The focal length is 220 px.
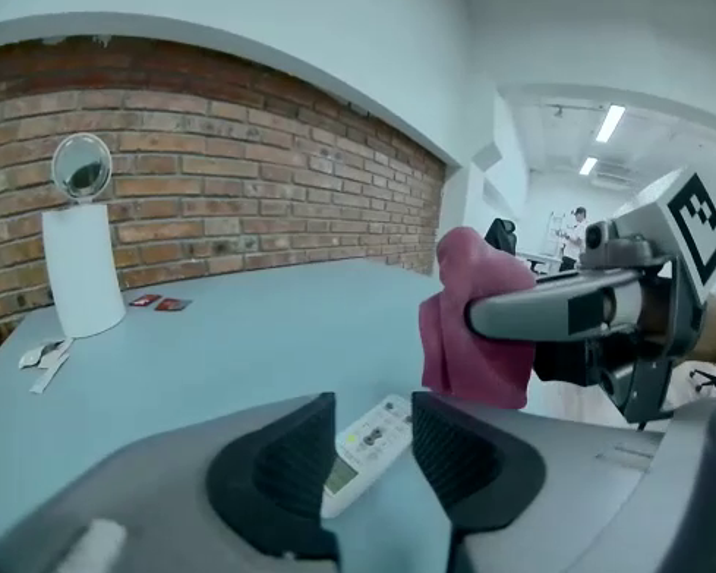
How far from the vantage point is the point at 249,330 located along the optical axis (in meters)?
0.361

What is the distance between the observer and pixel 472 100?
4.011 ft

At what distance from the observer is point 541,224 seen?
3533 millimetres

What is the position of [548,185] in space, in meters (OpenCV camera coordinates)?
(3.763, -2.033, 3.275)

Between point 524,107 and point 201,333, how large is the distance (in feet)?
13.474

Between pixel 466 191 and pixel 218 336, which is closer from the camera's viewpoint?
pixel 218 336

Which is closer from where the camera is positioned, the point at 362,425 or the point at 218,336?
the point at 362,425

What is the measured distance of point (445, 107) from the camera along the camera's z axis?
107.5cm

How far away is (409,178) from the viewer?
1.200 meters

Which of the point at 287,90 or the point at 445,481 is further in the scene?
the point at 287,90

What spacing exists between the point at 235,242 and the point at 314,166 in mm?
401

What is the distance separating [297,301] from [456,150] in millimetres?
1480

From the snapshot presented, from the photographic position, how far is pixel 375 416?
215 millimetres

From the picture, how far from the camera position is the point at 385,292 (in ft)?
1.997

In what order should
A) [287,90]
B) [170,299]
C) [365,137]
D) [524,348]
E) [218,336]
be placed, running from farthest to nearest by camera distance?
1. [365,137]
2. [287,90]
3. [170,299]
4. [218,336]
5. [524,348]

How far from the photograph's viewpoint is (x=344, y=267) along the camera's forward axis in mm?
862

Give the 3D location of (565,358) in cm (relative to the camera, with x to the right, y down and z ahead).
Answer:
(15.9, 5.6, 12.5)

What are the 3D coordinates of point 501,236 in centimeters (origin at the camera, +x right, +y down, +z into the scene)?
(162.2, -56.9, 218.4)

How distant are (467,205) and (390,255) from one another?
0.799 m

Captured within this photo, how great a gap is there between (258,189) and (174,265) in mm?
341

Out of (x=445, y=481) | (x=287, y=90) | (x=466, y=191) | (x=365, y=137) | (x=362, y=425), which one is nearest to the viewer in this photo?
(x=445, y=481)

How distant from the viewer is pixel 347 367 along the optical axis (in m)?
0.295

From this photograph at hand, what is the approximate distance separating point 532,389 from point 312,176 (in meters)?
0.878
